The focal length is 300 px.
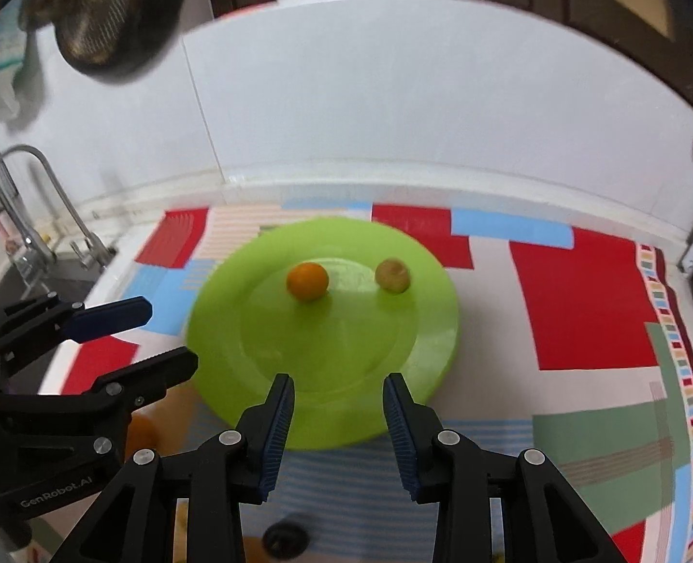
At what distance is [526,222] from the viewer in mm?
287

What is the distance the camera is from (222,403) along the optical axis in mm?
178

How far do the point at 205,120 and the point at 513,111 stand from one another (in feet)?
1.075

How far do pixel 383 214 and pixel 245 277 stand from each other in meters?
0.154

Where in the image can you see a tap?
(67, 200)

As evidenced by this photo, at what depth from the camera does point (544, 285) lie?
9.63 inches

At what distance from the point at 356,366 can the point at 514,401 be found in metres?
0.121

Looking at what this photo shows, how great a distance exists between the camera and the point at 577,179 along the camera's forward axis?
25.2cm

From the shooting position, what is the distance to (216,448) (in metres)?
0.059

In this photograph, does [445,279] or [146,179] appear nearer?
[445,279]

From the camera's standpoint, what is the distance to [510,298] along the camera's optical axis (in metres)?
0.240

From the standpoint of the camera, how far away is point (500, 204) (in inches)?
11.35

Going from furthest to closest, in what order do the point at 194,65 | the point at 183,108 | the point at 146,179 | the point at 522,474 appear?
1. the point at 146,179
2. the point at 183,108
3. the point at 194,65
4. the point at 522,474

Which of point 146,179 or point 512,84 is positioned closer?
point 512,84

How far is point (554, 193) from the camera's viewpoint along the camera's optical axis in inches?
10.62

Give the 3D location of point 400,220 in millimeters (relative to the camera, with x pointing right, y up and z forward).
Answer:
(56, 63, 302)

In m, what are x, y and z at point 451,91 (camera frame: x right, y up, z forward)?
(0.099, 0.180, 0.227)

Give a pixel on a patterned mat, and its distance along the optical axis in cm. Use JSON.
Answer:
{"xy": [585, 303], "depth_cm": 22.6}

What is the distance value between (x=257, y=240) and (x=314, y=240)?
0.057 metres
